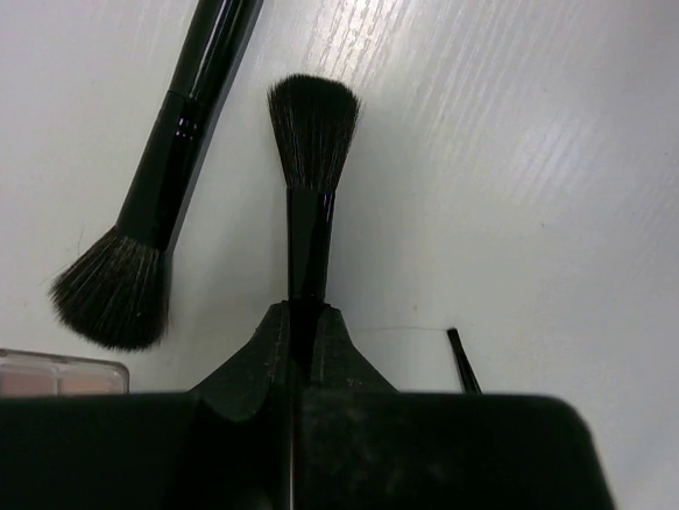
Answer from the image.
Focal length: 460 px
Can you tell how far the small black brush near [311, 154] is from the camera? 136 millimetres, roughly.
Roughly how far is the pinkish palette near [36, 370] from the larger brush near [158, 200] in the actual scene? About 78 millimetres apart.
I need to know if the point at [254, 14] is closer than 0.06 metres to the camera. no
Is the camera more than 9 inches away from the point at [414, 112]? no
